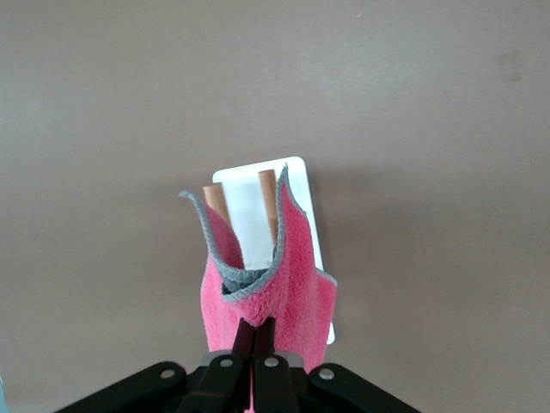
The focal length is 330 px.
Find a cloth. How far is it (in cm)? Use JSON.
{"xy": [290, 292], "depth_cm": 17.6}
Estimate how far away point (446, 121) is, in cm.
35.3
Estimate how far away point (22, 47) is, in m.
0.366
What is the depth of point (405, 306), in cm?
40.9
